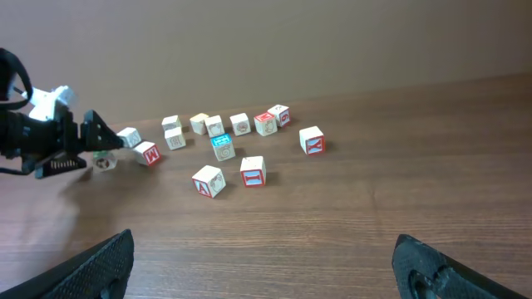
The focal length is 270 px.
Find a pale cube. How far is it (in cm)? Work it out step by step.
Position in the image: (311, 135)
Opposite edges: (309, 128), (315, 154)
Apparent size = sqrt((315 - 309)^2 + (154 - 128)^2) = 27 px
Real size ≈ 4.0 cm
Distance = focal length * real size / apparent size = 270 * 4.0 / 27 = 40.0 cm
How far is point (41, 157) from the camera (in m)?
0.385
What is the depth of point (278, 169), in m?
0.396
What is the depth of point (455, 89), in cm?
50.6
